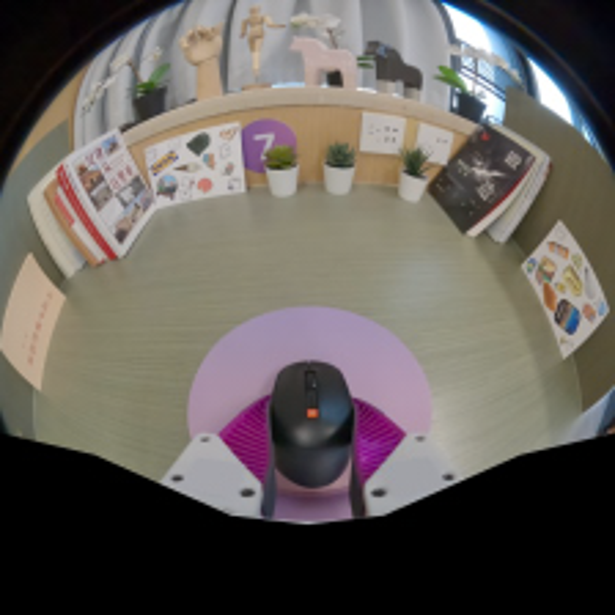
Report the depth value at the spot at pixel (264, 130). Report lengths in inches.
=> 13.7
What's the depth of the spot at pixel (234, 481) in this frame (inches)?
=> 2.6
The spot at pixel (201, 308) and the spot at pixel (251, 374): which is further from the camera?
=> spot at pixel (201, 308)
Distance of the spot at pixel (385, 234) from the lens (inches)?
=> 13.7
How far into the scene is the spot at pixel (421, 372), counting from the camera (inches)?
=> 8.5
